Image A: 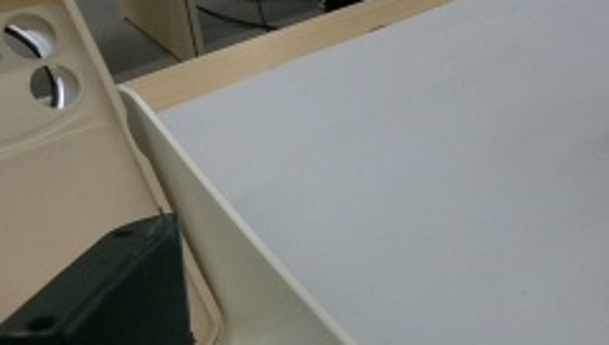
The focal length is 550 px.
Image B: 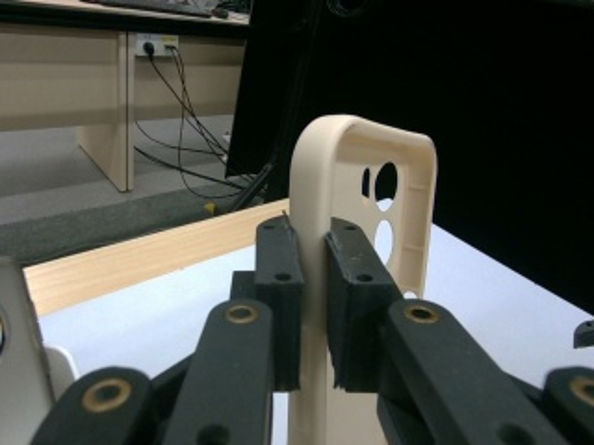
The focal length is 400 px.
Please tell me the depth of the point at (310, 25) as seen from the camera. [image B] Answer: 133.4 cm
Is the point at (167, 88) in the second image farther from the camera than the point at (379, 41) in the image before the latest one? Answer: yep
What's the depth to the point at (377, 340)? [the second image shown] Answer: 7.9 cm
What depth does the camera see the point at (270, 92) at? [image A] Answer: 43.7 cm
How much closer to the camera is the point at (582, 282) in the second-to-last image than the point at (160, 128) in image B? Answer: 202.0 cm
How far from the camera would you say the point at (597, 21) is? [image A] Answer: 50.7 cm
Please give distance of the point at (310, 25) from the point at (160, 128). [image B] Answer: 127.9 cm
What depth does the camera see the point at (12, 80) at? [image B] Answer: 127.6 cm
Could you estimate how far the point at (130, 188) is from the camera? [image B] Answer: 176.3 cm
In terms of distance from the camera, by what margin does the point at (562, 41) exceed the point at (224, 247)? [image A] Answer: 27.6 cm
